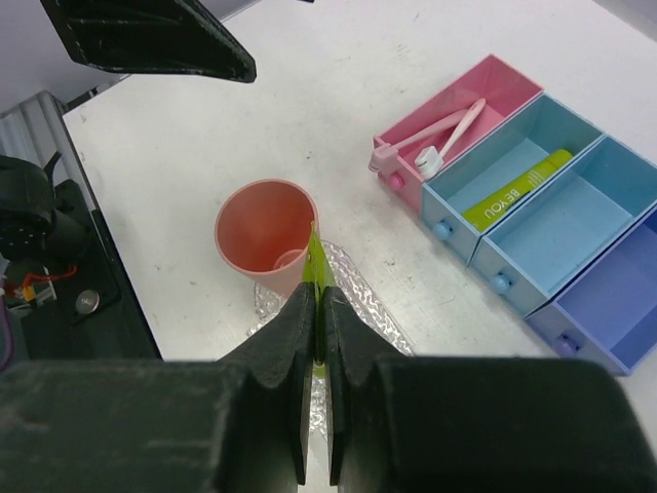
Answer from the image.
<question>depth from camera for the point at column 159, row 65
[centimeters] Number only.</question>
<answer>19.2</answer>
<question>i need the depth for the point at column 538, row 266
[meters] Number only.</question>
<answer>0.408</answer>
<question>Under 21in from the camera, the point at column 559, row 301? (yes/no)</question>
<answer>Yes</answer>
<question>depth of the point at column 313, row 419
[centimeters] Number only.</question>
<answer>39.3</answer>
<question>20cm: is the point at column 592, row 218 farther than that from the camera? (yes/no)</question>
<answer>Yes</answer>
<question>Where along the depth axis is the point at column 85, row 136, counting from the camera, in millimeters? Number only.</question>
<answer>586</answer>
